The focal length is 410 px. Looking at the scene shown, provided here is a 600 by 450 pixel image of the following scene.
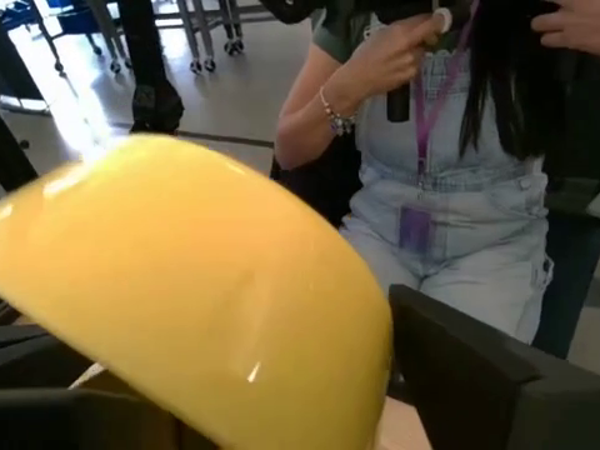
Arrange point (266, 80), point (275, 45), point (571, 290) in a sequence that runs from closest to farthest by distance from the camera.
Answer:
point (571, 290), point (266, 80), point (275, 45)

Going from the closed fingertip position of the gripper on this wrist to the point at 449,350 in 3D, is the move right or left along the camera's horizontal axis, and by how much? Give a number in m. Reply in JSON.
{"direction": "right", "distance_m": 0.025}

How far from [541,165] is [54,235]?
0.754 metres

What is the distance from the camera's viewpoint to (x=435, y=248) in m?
0.674

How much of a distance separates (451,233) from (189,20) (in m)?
3.683

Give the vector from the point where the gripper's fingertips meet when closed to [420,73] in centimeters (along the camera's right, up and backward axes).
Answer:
(16.7, 23.5, -47.5)

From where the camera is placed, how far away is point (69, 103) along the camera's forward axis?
343.3cm

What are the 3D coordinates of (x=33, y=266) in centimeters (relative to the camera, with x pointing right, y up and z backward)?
(-4.1, -0.6, -5.9)

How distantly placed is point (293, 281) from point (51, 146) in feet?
11.294

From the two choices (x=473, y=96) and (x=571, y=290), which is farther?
(x=571, y=290)

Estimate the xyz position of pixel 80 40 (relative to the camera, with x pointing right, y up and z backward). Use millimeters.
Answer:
(-2301, 1934, -4078)

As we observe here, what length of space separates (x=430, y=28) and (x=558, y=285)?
0.502 metres

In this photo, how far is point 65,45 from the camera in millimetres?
3992

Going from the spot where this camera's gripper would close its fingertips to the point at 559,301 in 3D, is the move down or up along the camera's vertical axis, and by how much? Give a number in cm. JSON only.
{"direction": "down", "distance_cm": 10.7}

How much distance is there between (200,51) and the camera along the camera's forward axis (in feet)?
12.665

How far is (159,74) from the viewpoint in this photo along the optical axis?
0.628 m

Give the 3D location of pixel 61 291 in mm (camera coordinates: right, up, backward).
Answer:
(-36, -10, -58)

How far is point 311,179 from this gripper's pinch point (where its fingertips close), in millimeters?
731

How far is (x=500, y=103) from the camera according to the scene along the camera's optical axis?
556 mm

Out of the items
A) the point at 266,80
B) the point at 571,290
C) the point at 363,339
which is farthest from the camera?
the point at 266,80

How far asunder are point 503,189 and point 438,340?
619 mm

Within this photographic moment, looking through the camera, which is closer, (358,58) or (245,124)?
(358,58)

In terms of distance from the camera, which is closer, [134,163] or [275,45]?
[134,163]

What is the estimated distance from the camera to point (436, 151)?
60.6 cm

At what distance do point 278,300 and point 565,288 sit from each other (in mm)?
789

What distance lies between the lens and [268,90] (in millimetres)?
3333

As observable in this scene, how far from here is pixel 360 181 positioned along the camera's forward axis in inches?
33.36
